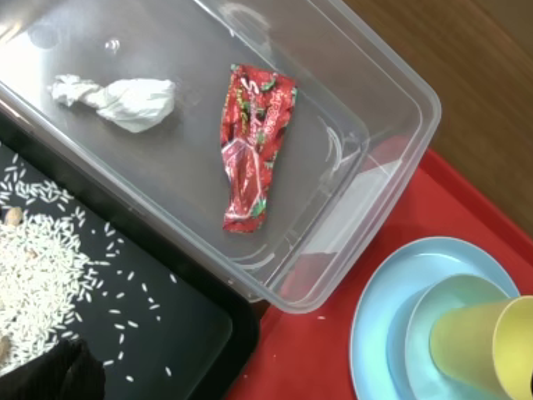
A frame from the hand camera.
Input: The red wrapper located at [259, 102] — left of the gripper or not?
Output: yes
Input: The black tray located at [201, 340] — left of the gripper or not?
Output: yes
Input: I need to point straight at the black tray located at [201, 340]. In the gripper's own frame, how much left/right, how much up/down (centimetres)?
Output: It's 8.3cm left and 15.5cm down in the gripper's frame.
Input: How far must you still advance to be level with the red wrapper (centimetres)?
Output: I'd say 28.6cm.
